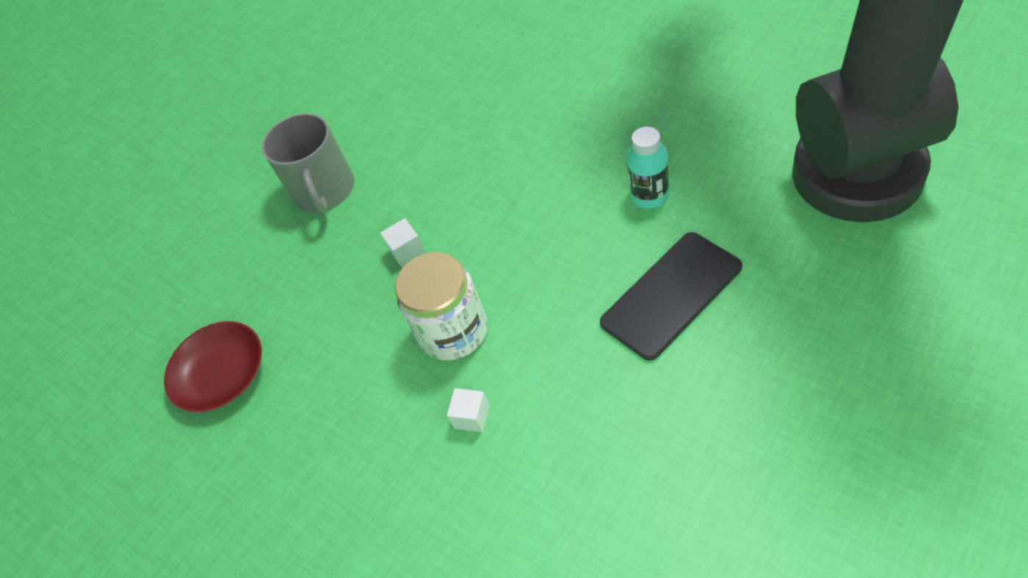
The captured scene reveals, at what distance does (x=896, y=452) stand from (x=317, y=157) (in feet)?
2.310

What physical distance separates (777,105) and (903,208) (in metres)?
0.214

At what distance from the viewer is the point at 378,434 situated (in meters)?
0.837

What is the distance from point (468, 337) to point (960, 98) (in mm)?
647

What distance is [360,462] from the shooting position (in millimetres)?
823

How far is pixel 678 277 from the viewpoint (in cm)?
86.8

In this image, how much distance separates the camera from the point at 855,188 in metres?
0.859

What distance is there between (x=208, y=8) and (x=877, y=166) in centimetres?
108.7

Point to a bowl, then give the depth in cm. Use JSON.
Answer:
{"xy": [213, 366], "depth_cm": 92.1}

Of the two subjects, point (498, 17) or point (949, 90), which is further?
point (498, 17)

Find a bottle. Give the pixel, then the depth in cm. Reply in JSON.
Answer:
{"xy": [648, 169], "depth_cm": 88.4}

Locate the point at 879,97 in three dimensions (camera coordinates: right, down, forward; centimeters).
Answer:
(34.7, -18.1, 75.9)

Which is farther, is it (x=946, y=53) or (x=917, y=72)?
(x=946, y=53)

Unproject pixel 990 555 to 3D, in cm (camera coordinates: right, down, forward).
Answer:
(39.8, 22.3, 66.9)

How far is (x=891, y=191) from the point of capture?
84.8cm

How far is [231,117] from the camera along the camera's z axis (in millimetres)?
1174

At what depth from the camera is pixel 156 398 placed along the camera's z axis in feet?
3.003

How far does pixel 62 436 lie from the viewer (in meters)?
0.910

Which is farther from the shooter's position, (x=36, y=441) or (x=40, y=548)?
(x=36, y=441)
